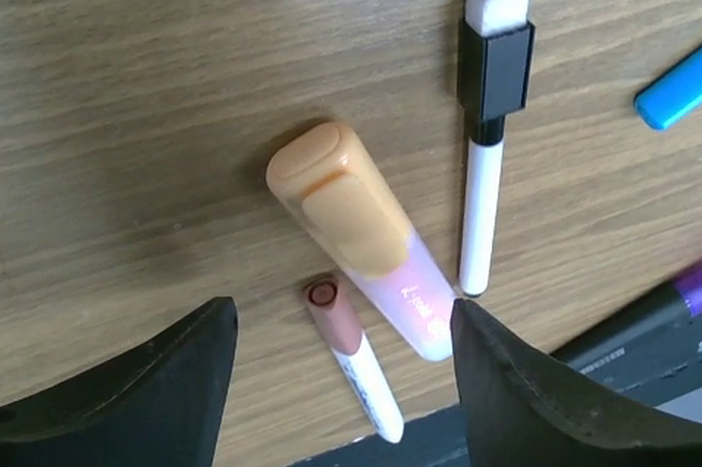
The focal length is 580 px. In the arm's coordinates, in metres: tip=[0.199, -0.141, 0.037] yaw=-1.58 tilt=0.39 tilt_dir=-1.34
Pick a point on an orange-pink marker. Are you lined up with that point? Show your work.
Orange-pink marker: at (338, 322)
Spot straight below the gripper: (312, 246)
Error right in the image ≈ 0.003 m
Error up in the image ≈ -0.025 m
Image right, in the arm's axes = (cos(yaw), sin(yaw)) = (cos(-1.58), sin(-1.58)) = (-0.009, -1.000)
Image up, in the arm's axes = (-sin(yaw), cos(yaw)) = (1.000, -0.009)
Move = error right * image right + error up * image up = 0.003 * (-0.009, -1.000) + (-0.025) * (1.000, -0.009) = (-0.025, -0.003) m
Target = tip + move = (0.199, -0.141) + (-0.025, -0.003) = (0.174, -0.144) m
Length of the move = sqrt((-0.025)^2 + (-0.003)^2) = 0.025 m
Lined up (within 0.02 m)? 0.025 >= 0.02, so no
